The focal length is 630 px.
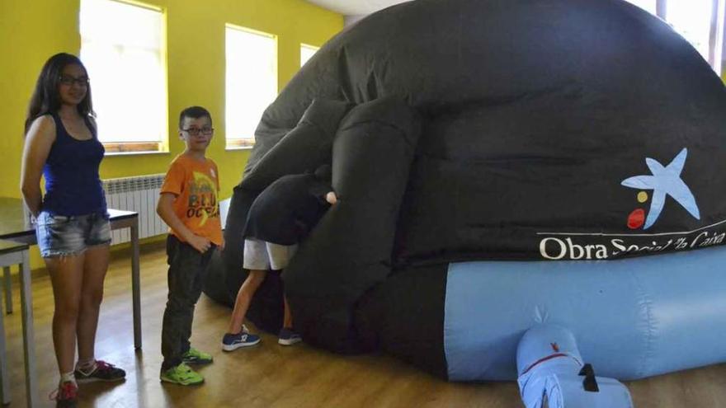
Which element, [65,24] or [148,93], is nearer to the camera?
[65,24]

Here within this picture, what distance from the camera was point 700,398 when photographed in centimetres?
271

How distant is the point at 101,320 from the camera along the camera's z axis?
3.63 m

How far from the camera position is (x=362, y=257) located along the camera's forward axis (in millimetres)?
2965

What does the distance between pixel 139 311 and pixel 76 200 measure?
0.95 m

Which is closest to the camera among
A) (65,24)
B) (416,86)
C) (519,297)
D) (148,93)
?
(519,297)

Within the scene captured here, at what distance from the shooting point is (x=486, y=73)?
3184 millimetres

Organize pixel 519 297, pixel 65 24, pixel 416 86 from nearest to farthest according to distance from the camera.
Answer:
pixel 519 297
pixel 416 86
pixel 65 24

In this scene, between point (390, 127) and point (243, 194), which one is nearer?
point (390, 127)

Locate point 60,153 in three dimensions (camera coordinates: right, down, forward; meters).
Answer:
(-1.13, -0.19, 2.33)

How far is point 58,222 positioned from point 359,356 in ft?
5.08

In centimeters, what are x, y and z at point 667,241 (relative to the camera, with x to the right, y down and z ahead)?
(148, 18, 303)

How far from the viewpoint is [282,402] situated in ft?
8.62

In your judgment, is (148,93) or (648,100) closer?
(648,100)

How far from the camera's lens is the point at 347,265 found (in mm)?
2969

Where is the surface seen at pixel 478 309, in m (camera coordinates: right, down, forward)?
(0.51, 0.46, 2.74)

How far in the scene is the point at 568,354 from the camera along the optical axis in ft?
7.84

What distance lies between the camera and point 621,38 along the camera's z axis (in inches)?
125

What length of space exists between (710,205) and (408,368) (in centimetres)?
171

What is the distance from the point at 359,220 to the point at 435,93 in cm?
82

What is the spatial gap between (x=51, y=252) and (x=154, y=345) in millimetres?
1057

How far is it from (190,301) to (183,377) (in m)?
0.35

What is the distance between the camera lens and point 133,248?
3.11 meters
